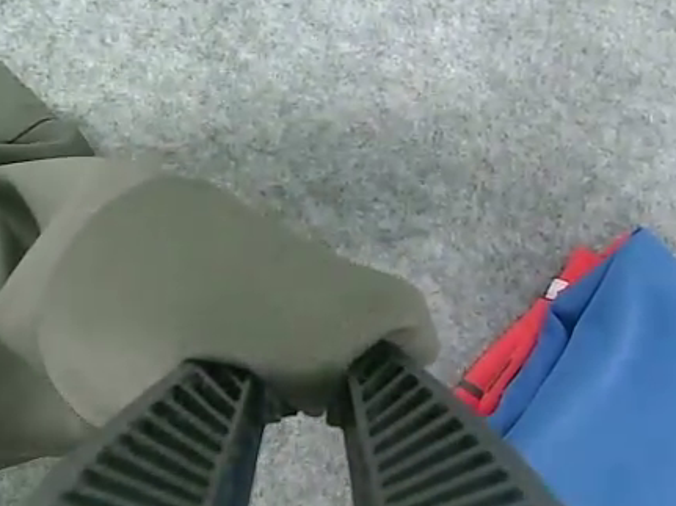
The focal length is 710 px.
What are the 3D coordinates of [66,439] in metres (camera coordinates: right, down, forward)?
(-0.099, 0.068, 0.266)

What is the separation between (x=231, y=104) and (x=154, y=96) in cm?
3.3

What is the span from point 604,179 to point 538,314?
80mm

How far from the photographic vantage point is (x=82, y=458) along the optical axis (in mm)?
92

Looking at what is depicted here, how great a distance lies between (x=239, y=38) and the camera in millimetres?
316

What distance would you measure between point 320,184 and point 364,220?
0.03m

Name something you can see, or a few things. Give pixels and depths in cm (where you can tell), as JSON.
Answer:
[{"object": "olive shirt", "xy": [154, 279]}, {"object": "blue shirt", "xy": [673, 404], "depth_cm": 28.9}, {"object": "red shirt", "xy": [513, 348], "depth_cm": 31.4}]

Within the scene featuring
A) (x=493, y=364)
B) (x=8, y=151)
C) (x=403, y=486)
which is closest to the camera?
(x=403, y=486)

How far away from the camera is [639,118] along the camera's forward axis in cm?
35.0

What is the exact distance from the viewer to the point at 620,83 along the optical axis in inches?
13.74

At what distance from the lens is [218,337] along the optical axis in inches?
4.84

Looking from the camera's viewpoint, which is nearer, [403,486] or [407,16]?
[403,486]

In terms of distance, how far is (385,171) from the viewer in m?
0.32

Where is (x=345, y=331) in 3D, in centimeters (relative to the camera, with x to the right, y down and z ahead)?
(0.1, 1.4, 12.3)

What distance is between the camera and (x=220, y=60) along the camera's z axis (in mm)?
314

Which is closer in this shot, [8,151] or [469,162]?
[8,151]

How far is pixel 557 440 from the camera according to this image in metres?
0.28

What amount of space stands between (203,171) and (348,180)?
0.07m
